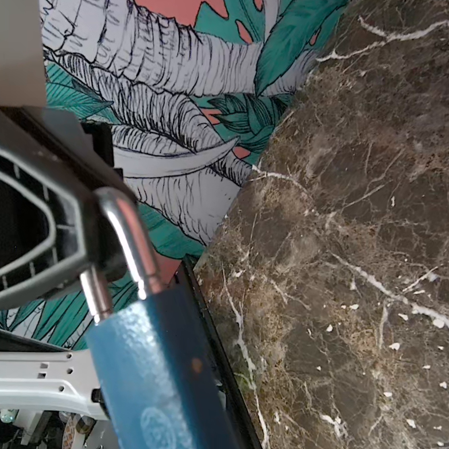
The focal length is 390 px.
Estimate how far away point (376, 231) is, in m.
0.36
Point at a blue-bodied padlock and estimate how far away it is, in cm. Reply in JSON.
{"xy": [148, 344], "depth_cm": 7.4}
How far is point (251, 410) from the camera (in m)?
0.43
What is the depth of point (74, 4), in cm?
51.2
